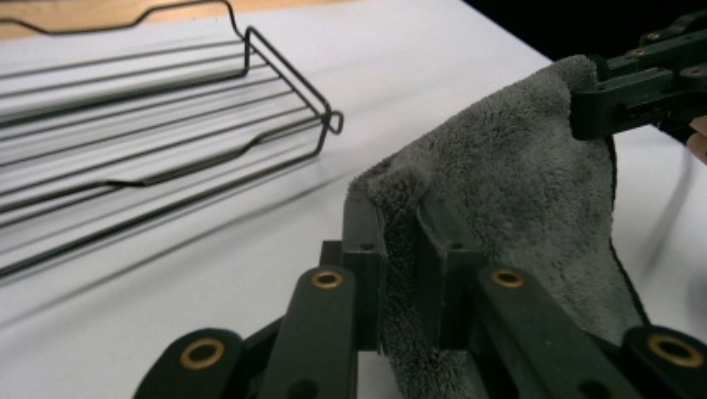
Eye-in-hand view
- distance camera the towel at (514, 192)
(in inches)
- 6.2 in
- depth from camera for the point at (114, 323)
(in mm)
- 172 mm
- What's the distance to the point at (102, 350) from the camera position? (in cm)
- 16.5 cm
